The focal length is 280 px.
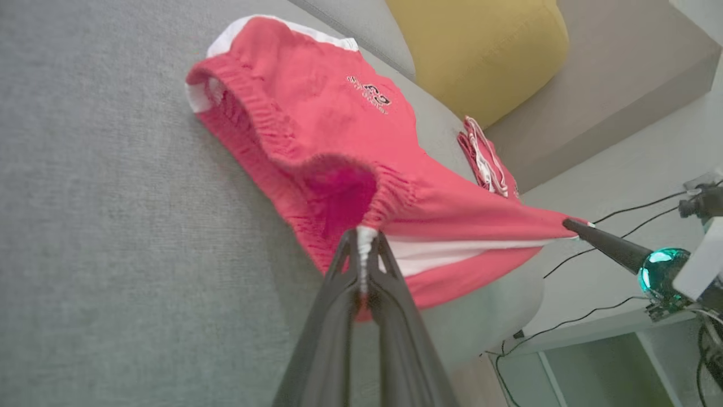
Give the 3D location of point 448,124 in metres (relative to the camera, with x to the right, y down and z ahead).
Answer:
(0.168, -0.178, 0.534)

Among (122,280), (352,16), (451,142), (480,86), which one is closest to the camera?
(122,280)

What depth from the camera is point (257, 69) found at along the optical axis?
19.1cm

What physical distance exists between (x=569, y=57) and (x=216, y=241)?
113.0 centimetres

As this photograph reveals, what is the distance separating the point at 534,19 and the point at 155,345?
916 mm

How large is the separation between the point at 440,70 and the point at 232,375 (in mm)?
843

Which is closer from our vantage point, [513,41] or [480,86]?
[513,41]

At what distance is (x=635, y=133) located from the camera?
3.025ft

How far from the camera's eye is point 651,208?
861 mm

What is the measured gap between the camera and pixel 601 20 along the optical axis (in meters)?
0.77

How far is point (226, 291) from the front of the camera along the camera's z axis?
0.15m

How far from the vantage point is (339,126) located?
0.703ft

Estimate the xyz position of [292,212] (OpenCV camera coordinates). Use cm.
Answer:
(-4.1, -0.2, 16.2)

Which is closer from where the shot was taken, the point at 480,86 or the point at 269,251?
the point at 269,251

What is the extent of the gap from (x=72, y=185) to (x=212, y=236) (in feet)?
0.21

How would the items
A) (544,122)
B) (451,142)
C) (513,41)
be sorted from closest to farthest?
(451,142) → (513,41) → (544,122)

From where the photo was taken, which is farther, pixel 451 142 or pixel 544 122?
pixel 544 122

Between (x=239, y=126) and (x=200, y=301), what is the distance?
111 mm

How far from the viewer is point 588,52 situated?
31.37 inches

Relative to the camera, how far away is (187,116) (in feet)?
0.56

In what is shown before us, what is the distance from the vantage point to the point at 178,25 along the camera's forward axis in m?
0.20

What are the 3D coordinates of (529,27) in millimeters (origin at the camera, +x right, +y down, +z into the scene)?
(415, -468, 661)

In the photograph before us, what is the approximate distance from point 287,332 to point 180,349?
5.6 cm
